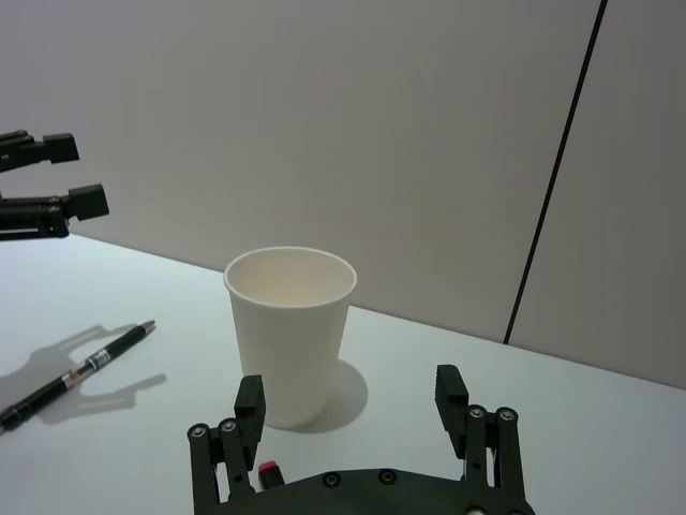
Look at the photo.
Operator: Is it the point at (122, 263) or the point at (563, 105) that's closer to the camera?
Robot: The point at (563, 105)
Operator: Is it the point at (421, 288) or the point at (242, 281) that's closer to the camera?
Robot: The point at (242, 281)
Operator: Is it the point at (191, 357) or the point at (51, 112) that's closer to the camera?
Robot: The point at (191, 357)
Operator: Tell me the distance from the camera to the point at (242, 41). No need to be exact. Don't use digits.
Robot: Forty-one centimetres
